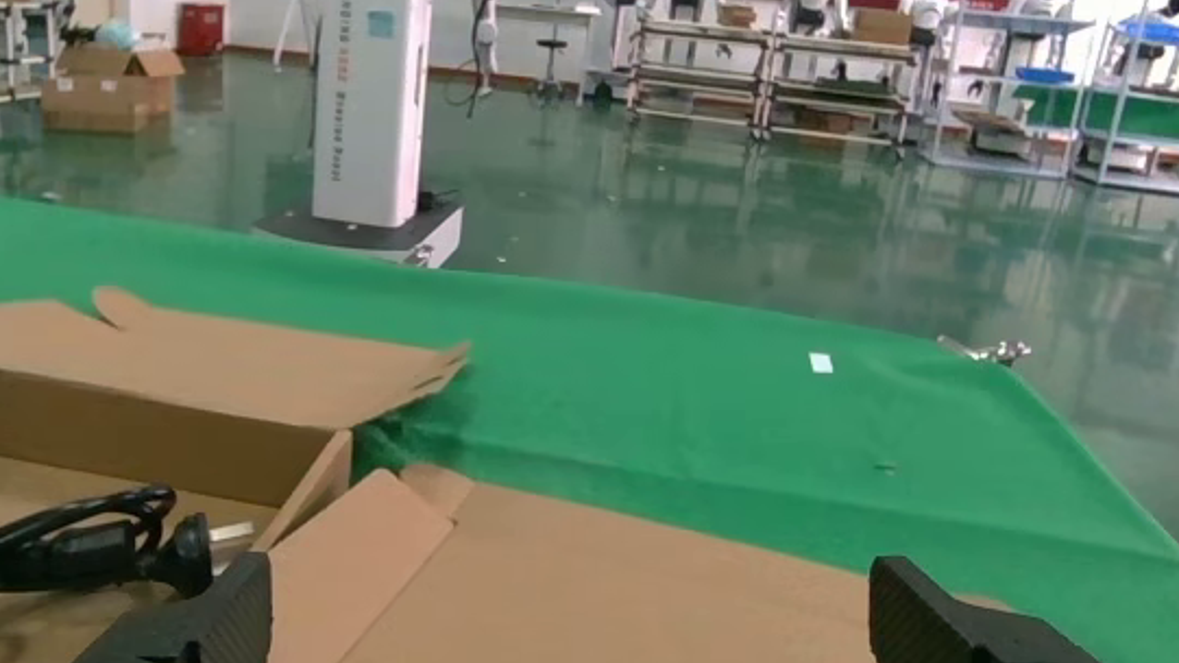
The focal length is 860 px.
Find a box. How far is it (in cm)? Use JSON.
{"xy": [105, 90], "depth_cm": 472.0}
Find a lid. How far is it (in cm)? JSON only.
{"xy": [256, 369], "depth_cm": 57.7}
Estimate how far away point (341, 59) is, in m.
2.497
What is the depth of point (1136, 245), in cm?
419.3
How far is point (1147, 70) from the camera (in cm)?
519.8
